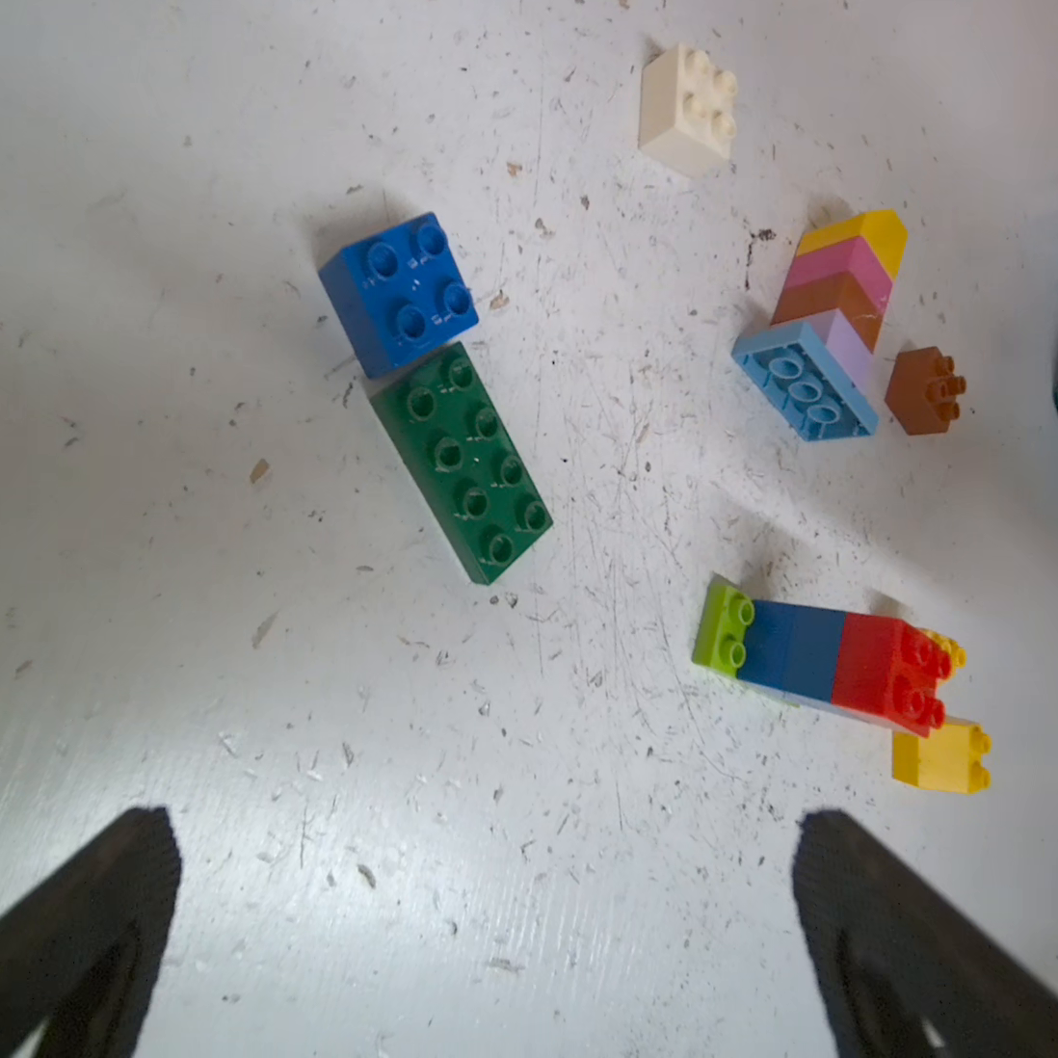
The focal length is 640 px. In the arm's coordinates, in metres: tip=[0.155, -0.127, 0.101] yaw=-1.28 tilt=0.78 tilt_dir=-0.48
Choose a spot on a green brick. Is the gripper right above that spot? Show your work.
Green brick: at (460, 462)
Going straight down, the gripper lands at: (288, 700)
Offset right in the picture ≈ 0.044 m
Offset up in the picture ≈ 0.060 m
Picture right, in the arm's axes = (cos(yaw), sin(yaw)) = (cos(-1.28), sin(-1.28)) = (0.287, -0.958)
Picture up, in the arm's axes = (-sin(yaw), cos(yaw)) = (0.958, 0.287)
Move = offset right × picture right + offset up × picture up = 0.044 × (0.287, -0.958) + 0.060 × (0.958, 0.287) = (0.070, -0.025) m
Target = tip + move = (0.155, -0.127) + (0.070, -0.025) = (0.225, -0.152) m
Distance to move = √(0.070² + (-0.025)²) = 0.074 m
Lined up (within 0.02 m)? 0.074 ≥ 0.02, so no
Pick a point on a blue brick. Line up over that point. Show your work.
Blue brick: at (400, 293)
Going straight down, the gripper lands at: (288, 700)
Offset right in the picture ≈ 0.022 m
Offset up in the picture ≈ 0.101 m
Picture right, in the arm's axes = (cos(yaw), sin(yaw)) = (cos(-1.28), sin(-1.28)) = (0.287, -0.958)
Picture up, in the arm's axes = (-sin(yaw), cos(yaw)) = (0.958, 0.287)
Move = offset right × picture right + offset up × picture up = 0.022 × (0.287, -0.958) + 0.101 × (0.958, 0.287) = (0.103, 0.008) m
Target = tip + move = (0.155, -0.127) + (0.103, 0.008) = (0.258, -0.119) m
Distance to move = √(0.103² + 0.008²) = 0.103 m
Lined up to begin with (within 0.02 m)? 0.103 ≥ 0.02, so no
